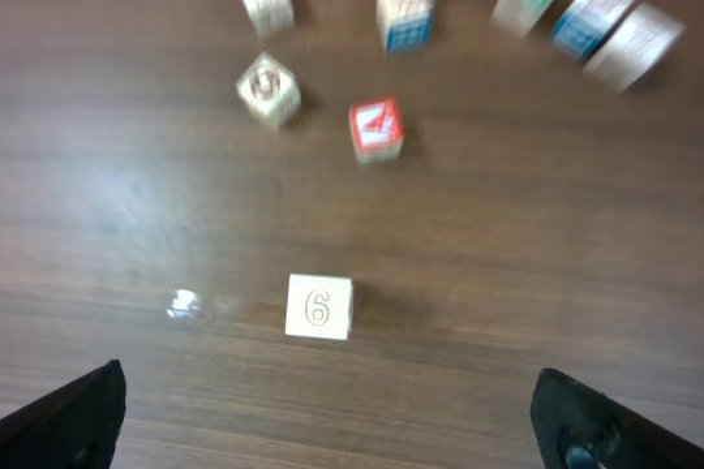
I need to line up with the cube @ 320,306. How far sideways (millimeters)?
5 to the left
From the fingertips, how far forward (along the gripper axis) is the cube @ 320,306 (millimeters)? Digits only.
99
